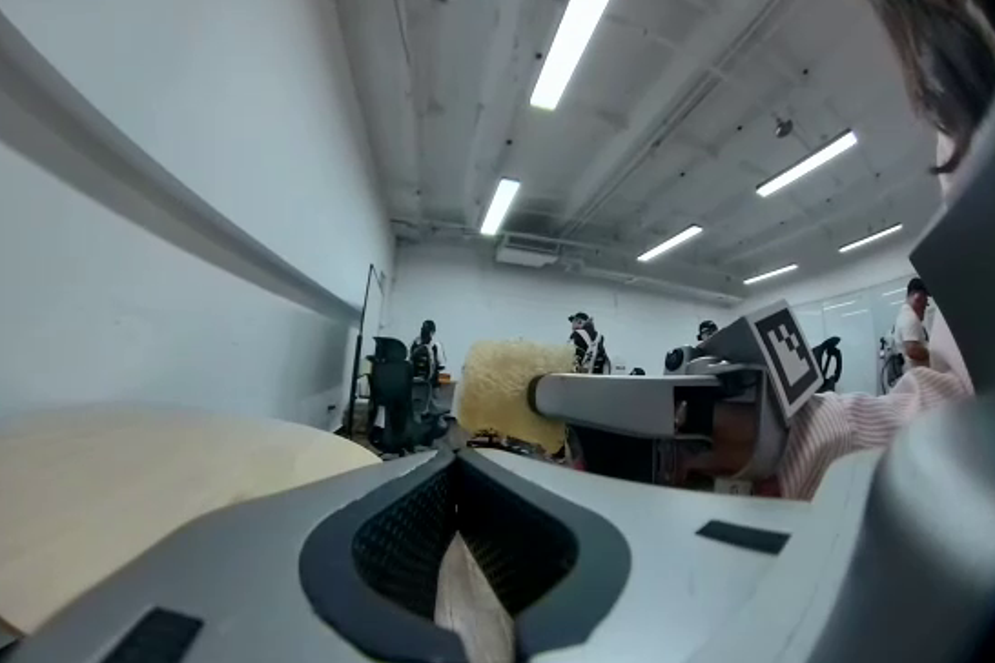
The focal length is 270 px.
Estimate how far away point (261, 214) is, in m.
1.046
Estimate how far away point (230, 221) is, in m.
0.858
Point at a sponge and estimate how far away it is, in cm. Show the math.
Location: (511, 394)
Opposite edges: (508, 438), (519, 339)
Size in the image = √((519 - 508)² + (438 - 339)²) = 100 px
Real size ≈ 6.3 cm
Depth = focal length × real size / size in the image = 270 × 6.3 / 100 = 17.0 cm
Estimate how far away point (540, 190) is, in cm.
332.8
